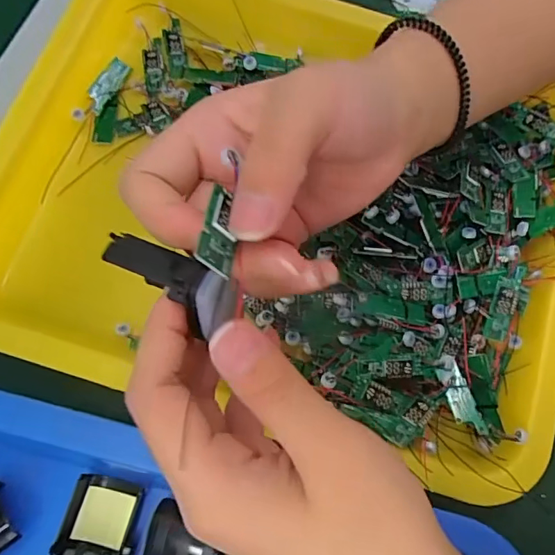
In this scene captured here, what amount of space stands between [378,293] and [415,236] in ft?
0.14

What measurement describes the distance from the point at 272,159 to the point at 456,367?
16.3cm

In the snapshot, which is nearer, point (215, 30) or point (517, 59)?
point (517, 59)

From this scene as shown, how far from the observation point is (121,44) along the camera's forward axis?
34.1 centimetres

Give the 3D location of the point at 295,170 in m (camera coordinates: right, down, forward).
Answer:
(0.006, -0.031, 0.143)

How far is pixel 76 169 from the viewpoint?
315 millimetres

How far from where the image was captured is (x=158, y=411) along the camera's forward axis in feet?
0.47

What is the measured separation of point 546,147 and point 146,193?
0.837 feet

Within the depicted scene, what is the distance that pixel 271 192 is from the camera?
143mm

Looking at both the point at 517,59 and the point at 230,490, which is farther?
the point at 517,59

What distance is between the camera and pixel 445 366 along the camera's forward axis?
0.25m

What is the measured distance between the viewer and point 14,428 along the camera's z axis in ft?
0.77

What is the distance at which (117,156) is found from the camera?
0.32 meters

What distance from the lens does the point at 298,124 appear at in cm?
14.3

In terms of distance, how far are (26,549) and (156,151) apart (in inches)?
8.50

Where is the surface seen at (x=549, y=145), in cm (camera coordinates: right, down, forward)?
(17.2, -8.3, 29.3)

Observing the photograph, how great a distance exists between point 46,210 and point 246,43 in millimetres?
165

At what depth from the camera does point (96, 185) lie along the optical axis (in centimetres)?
31.8

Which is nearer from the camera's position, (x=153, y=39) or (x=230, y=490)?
(x=230, y=490)

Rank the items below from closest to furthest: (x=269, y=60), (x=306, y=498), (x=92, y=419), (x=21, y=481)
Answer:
(x=306, y=498) < (x=92, y=419) < (x=21, y=481) < (x=269, y=60)

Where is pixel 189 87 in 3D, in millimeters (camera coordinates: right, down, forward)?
(-54, -122, 327)

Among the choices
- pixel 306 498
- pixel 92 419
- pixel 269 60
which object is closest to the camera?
pixel 306 498

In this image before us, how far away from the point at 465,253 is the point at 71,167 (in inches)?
9.44
